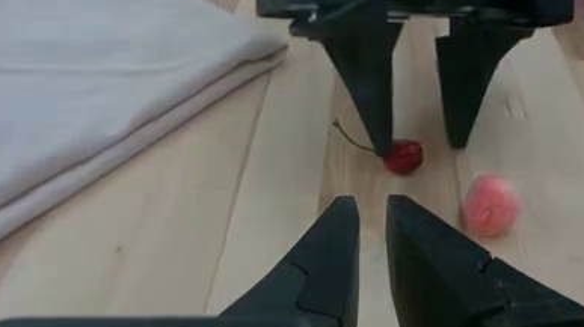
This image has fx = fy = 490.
TCP approach offset of the small dark red cherry at pixel (403, 157) = 16 cm
the small dark red cherry at pixel (403, 157) horizontal side vs hand = Right
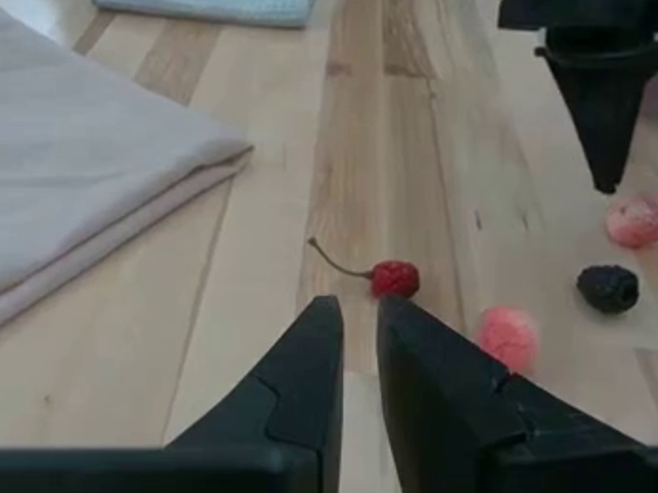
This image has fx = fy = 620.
TCP approach offset of the dark berry = 16 cm
the stem horizontal side vs hand = Right
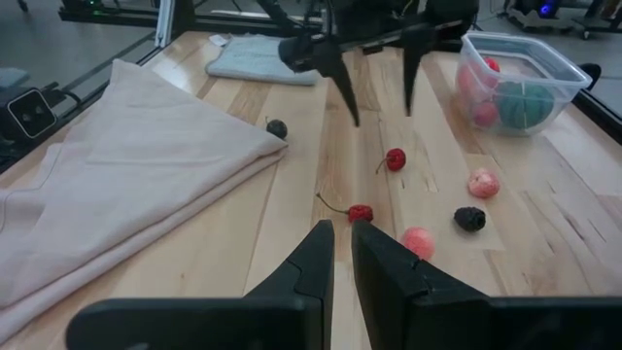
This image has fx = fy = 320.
TCP approach offset of the blackberry = 16 cm
the blackberry horizontal side vs hand = Right
